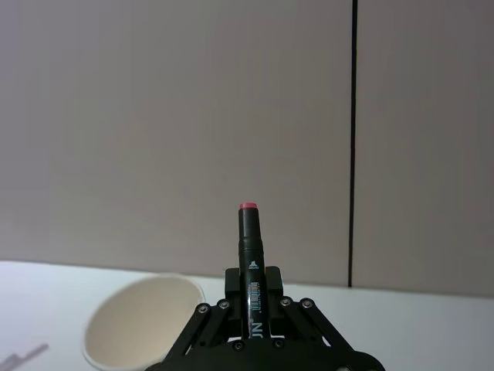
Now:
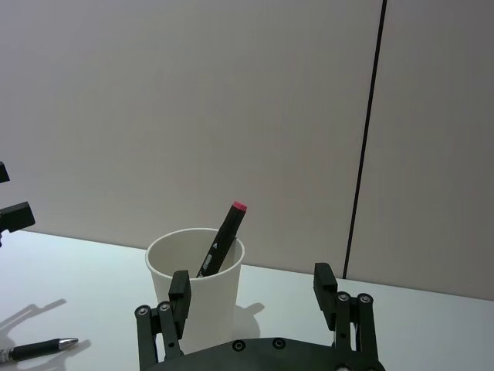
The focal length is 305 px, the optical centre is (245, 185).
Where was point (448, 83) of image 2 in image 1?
[457, 50]
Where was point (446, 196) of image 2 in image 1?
[465, 190]
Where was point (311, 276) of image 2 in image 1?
[314, 287]
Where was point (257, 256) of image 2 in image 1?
hidden
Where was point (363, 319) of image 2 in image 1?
on the gripper
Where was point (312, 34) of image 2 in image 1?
[272, 9]
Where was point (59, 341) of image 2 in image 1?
out of view
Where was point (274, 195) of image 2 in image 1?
[259, 205]
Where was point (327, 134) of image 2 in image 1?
[309, 131]
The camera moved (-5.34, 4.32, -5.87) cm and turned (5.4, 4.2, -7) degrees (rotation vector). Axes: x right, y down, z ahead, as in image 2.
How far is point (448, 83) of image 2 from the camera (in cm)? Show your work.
Same point in image 1: (457, 50)
Lens distortion: small
Without the rotation = (457, 50) rotated by (-5.4, -4.2, 7) degrees = (431, 111)
Disparity in y = 111 - 83 = 28 px
Pixels from centre = 111 - 185 = -74 px
Depth = (focal length * move down - pixels from centre * move ahead) / disparity = (305 * 4.32 - (-74) * (-5.87)) / 28 = (1317.6 - 434.38) / 28 = 883.22 / 28 = 31.5 cm
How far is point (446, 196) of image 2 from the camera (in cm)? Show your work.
Same point in image 1: (465, 190)
Lens distortion: small
Without the rotation = (465, 190) rotated by (-5.4, -4.2, 7) degrees = (431, 242)
Disparity in y = 242 - 196 = 46 px
Pixels from centre = 242 - 185 = 57 px
Depth = (focal length * move down - pixels from centre * move ahead) / disparity = (305 * 4.32 - 57 * (-5.87)) / 46 = (1317.6 - (-334.59)) / 46 = 1652.19 / 46 = 35.9 cm
